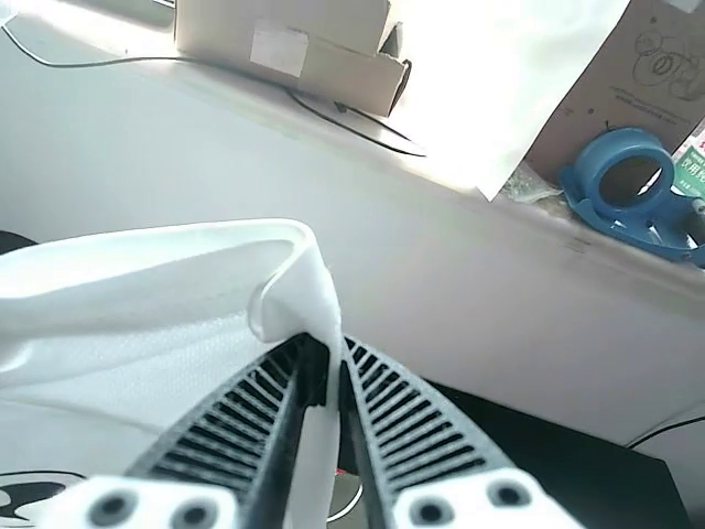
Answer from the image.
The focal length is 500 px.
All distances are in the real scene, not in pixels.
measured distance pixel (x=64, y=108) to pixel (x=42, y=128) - 39 mm.
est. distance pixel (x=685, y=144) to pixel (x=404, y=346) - 362 mm.
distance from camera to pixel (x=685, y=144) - 510 mm.
